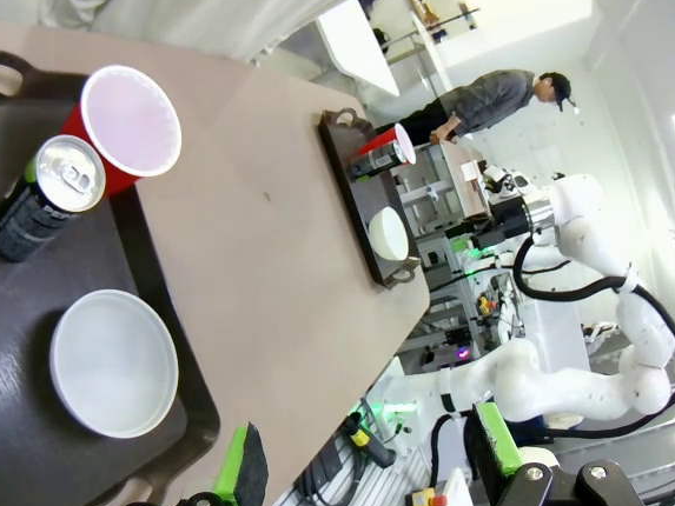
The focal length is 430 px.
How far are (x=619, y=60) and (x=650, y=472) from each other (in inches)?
151.80

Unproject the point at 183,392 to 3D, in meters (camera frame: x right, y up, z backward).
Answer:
(-0.158, -0.142, -0.401)

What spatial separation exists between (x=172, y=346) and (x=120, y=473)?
0.130 metres

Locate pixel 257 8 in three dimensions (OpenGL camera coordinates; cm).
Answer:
(-11.4, 35.0, -53.6)

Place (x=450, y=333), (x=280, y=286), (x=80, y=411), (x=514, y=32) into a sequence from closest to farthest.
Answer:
(x=80, y=411), (x=280, y=286), (x=450, y=333), (x=514, y=32)

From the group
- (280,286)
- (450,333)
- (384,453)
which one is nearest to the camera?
(280,286)

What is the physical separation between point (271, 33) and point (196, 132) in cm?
21.9

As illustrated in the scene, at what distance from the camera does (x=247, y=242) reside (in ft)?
1.865

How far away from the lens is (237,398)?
47.4 cm

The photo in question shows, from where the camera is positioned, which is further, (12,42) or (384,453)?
(384,453)

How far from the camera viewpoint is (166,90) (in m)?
0.494

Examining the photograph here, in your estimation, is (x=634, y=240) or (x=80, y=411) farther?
(x=634, y=240)

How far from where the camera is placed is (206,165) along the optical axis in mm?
531

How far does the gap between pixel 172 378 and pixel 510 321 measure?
2.423m

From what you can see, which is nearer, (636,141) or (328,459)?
(328,459)

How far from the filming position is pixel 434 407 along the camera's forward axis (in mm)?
934

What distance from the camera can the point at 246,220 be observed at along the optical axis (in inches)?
22.71

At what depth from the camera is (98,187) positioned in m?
0.231

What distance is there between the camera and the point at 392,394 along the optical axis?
3.284 feet

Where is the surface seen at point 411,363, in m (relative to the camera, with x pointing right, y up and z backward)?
(0.466, -0.688, -2.591)

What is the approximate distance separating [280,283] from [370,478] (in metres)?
0.600

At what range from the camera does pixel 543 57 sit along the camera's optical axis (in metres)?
3.751

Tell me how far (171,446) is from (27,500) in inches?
6.43
